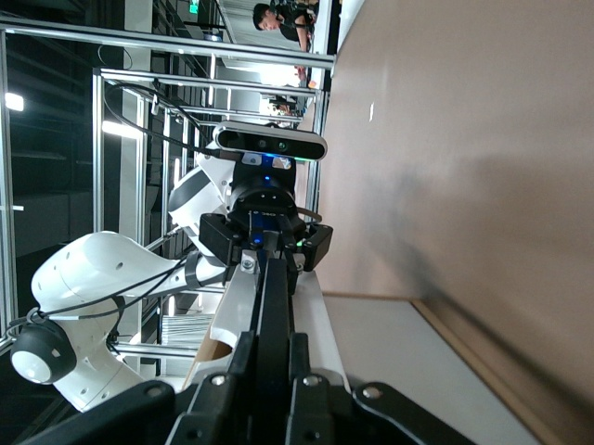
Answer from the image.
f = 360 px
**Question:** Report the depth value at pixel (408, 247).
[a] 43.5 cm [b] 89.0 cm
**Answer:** [a]

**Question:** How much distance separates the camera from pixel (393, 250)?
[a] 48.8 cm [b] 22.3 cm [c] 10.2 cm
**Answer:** [a]

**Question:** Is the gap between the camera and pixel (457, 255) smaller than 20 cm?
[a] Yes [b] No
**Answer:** [b]

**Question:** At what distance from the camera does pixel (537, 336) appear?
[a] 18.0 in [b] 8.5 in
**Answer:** [b]

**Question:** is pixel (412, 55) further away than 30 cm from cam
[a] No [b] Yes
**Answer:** [b]

